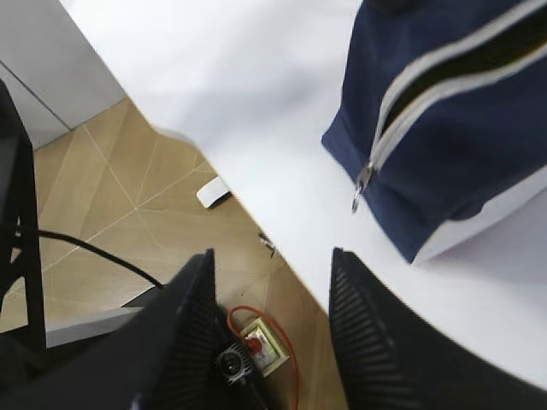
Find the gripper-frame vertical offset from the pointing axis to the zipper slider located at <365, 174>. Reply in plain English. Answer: The gripper's vertical error to the zipper slider located at <365, 174>, expressed in its own frame, is 1.5 inches down.
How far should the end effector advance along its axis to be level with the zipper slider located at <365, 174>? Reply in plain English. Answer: The forward offset of the zipper slider located at <365, 174> from the gripper's fingertips along the approach axis is 6.5 inches.
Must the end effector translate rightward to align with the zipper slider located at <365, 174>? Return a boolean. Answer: true
